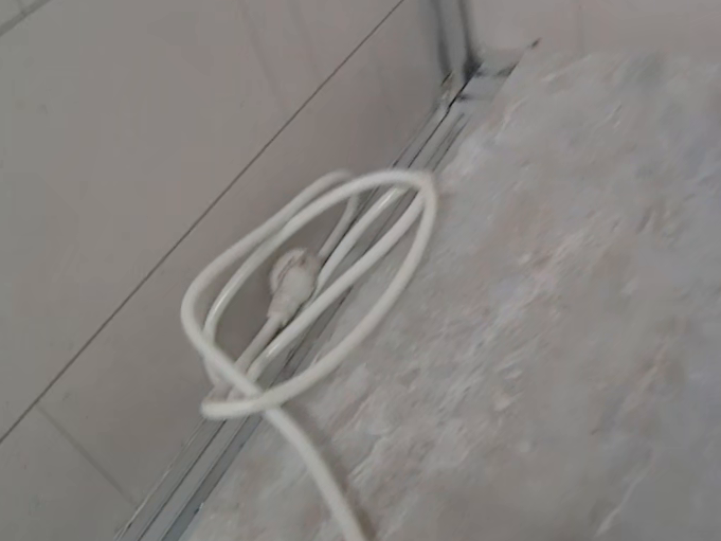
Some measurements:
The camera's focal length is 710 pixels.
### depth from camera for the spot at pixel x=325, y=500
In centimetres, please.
29.7cm

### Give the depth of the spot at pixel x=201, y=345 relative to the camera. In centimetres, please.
35.8cm

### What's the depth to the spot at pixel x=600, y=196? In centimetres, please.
37.2cm

